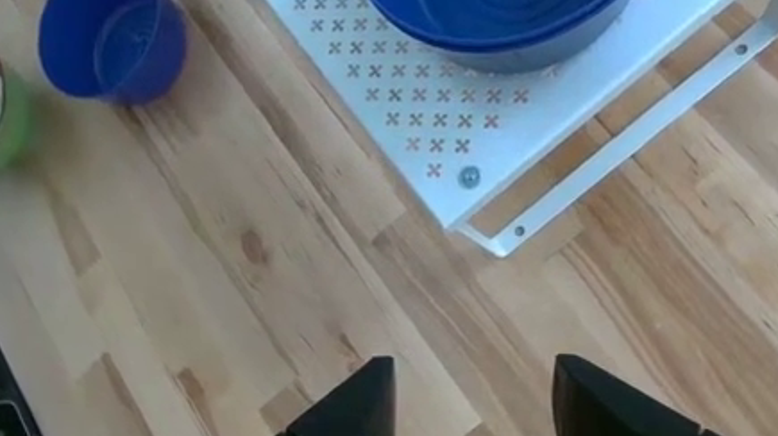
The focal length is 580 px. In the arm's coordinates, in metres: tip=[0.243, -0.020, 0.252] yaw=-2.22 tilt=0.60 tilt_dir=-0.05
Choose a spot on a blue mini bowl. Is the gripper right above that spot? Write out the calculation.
Blue mini bowl: at (508, 11)
Going straight down, the gripper lands at: (597, 362)
Error right in the picture ≈ -0.019 m
Error up in the picture ≈ 0.145 m
Picture right, in the arm's axes = (cos(yaw), sin(yaw)) = (cos(-2.22), sin(-2.22)) = (-0.605, -0.797)
Picture up, in the arm's axes = (-sin(yaw), cos(yaw)) = (0.797, -0.605)
Move = error right × picture right + error up × picture up = -0.019 × (-0.605, -0.797) + 0.145 × (0.797, -0.605) = (0.127, -0.073) m
Target = tip + move = (0.243, -0.020) + (0.127, -0.073) = (0.370, -0.093) m
Length of the move = √(0.127² + (-0.073)²) = 0.146 m
Lined up (within 0.02 m)? 0.146 ≥ 0.02, so no
